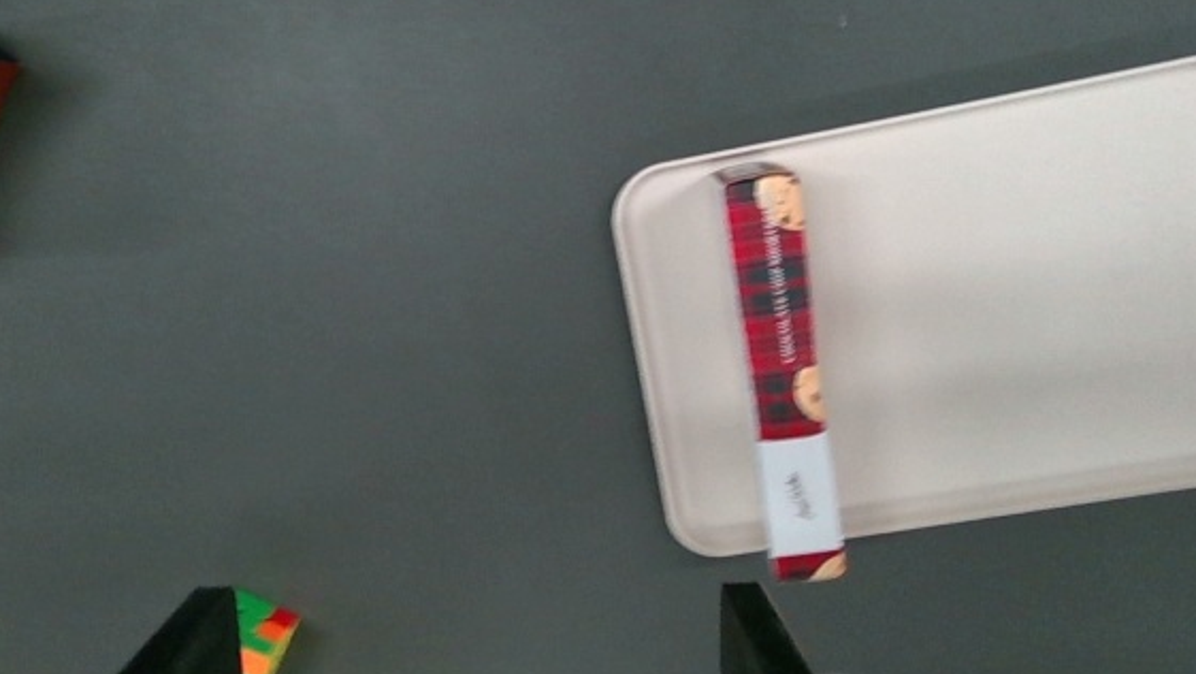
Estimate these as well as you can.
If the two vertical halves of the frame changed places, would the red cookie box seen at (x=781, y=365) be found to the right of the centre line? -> no
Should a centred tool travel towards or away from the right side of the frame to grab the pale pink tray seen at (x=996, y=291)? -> towards
